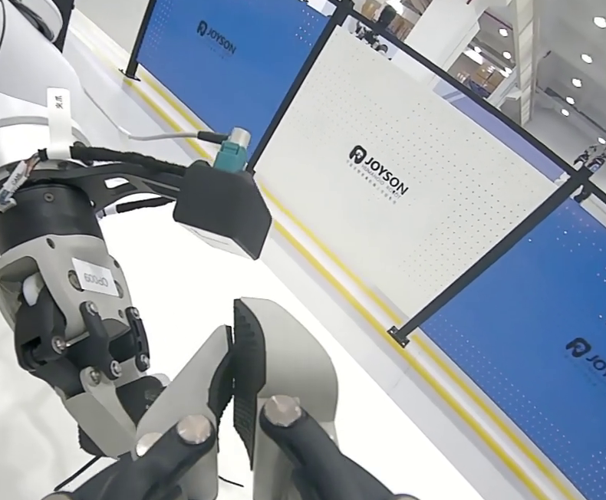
How much distance separates the camera from pixel (x=304, y=452)? Use m.
=> 0.07
How far apart are pixel (x=505, y=67) and pixel (x=226, y=100) in real space, point to point? Use m.
=> 4.94
Where along the depth axis is pixel (x=226, y=100), counting from the camera? Use m.
=> 2.25
Depth reading at pixel (x=342, y=300)? Use m.
=> 2.07
I'd like the distance from the camera to pixel (x=373, y=133). Use m.
=> 1.95
